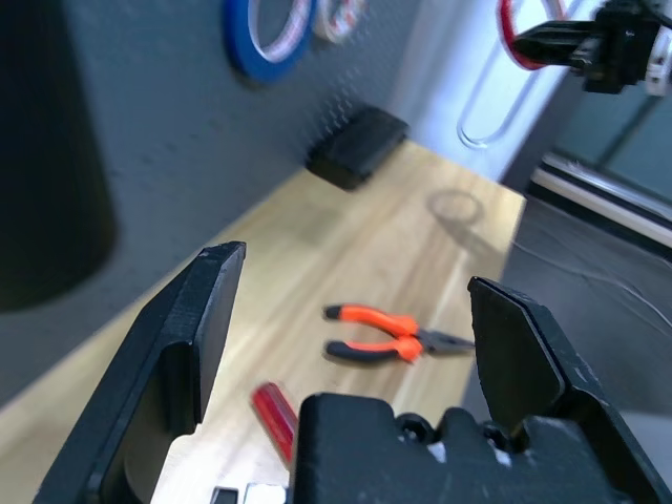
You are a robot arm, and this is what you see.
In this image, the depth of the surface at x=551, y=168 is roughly 170.7 centimetres.
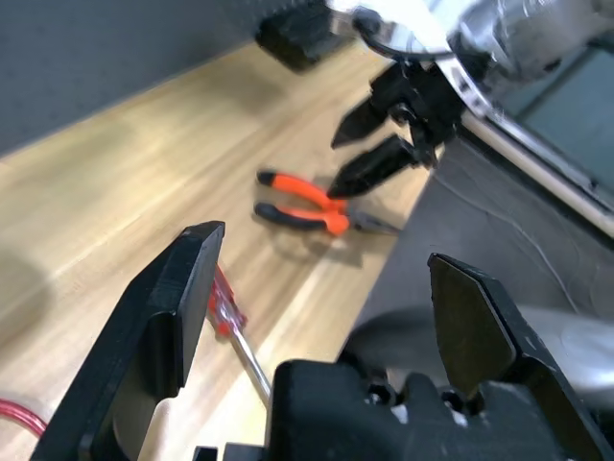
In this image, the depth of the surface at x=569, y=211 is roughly 172.5 centimetres.
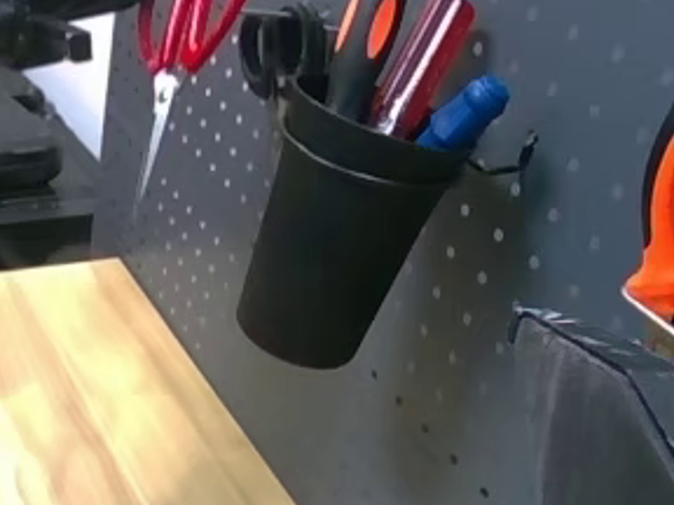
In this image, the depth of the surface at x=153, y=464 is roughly 63.6 centimetres.
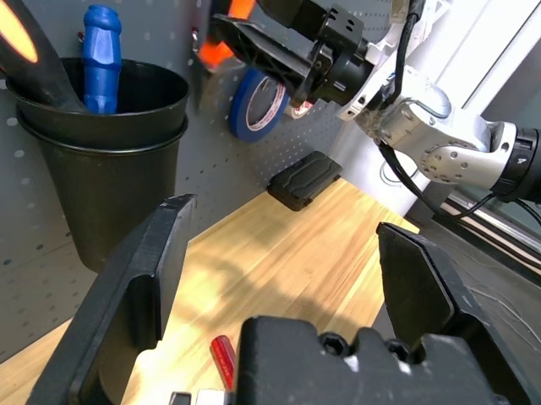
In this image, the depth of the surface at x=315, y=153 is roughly 78.4 centimetres.
